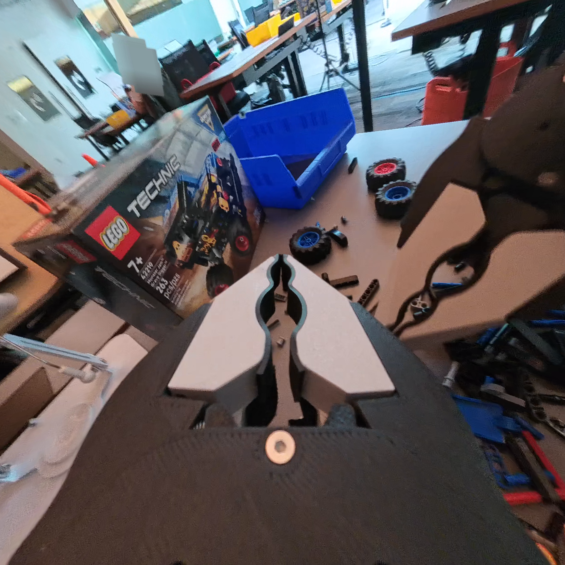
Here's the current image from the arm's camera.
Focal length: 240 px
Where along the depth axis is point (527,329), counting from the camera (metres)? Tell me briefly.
From the lens, point (527,329) is about 0.186 metres away.

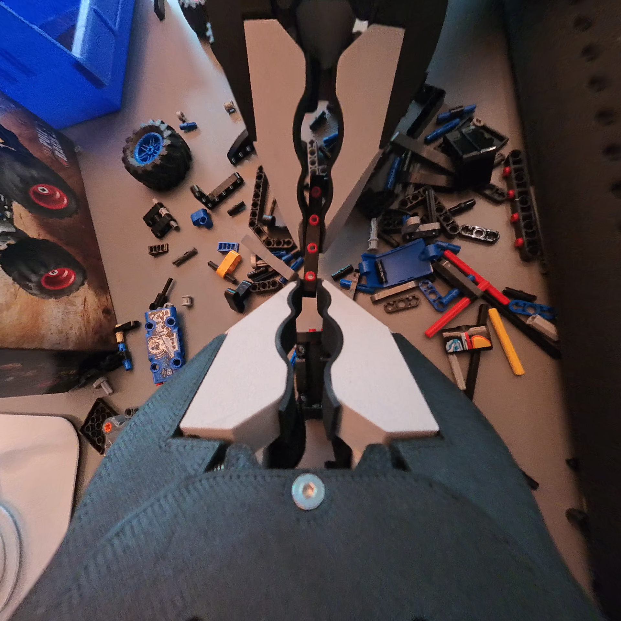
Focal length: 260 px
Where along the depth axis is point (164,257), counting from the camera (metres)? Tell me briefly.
From the lens, point (164,257) is about 0.232 metres away.

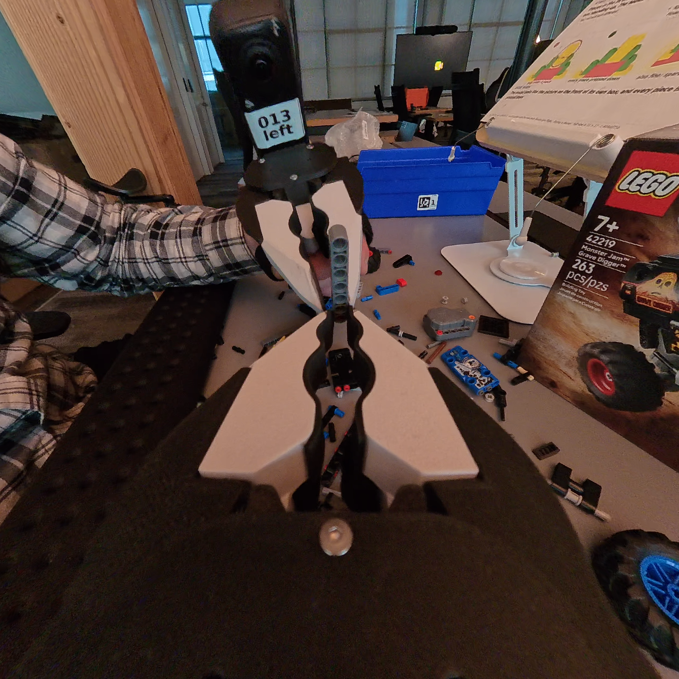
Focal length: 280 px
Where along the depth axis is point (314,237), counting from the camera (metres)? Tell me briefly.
From the lens, point (314,237) is about 0.222 metres away.

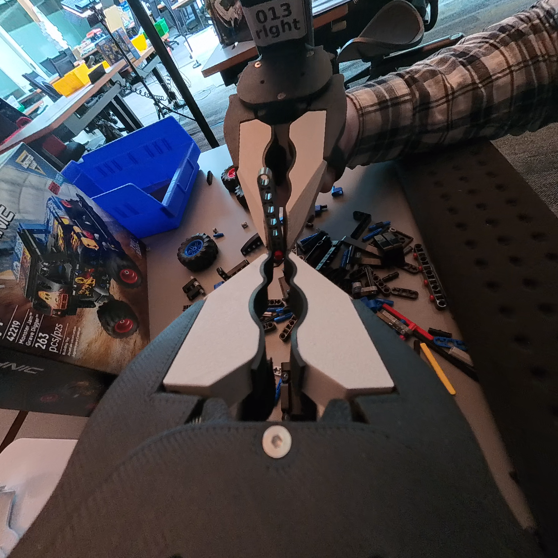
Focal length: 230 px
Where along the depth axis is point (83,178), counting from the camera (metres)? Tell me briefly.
From the lens, point (83,178) is about 0.535 metres away.

